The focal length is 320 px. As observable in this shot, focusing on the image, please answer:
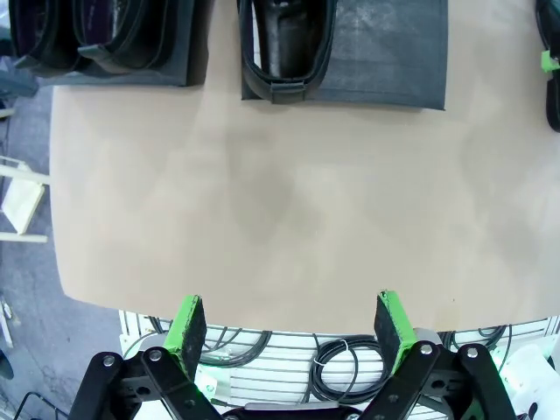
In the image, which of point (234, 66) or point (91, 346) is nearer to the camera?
point (234, 66)

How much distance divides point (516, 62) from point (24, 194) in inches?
68.89

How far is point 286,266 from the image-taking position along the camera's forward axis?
0.389 metres

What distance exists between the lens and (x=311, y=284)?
39.2 cm

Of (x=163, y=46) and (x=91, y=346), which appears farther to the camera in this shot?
(x=91, y=346)

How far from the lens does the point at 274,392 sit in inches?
23.18

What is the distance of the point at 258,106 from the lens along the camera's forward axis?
0.356m

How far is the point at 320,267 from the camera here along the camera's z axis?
388mm

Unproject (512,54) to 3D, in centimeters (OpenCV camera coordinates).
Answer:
(33.4, -22.6, 32.2)

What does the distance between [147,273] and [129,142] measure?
176mm

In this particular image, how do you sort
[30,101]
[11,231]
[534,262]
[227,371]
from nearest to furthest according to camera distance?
1. [534,262]
2. [227,371]
3. [30,101]
4. [11,231]

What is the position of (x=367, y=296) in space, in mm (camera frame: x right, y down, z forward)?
(114, 109, 392)

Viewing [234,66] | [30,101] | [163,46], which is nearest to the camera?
[163,46]

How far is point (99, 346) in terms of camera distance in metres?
1.444

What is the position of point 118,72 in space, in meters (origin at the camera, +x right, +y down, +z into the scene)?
(-0.148, -0.129, 0.245)

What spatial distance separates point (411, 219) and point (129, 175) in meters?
0.364

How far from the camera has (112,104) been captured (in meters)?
0.361

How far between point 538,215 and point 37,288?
6.944 feet

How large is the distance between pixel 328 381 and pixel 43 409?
8.201 feet

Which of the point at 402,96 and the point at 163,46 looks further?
the point at 402,96

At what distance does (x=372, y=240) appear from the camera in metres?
0.379

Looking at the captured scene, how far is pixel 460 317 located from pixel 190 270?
1.278 feet

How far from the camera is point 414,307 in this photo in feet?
1.289
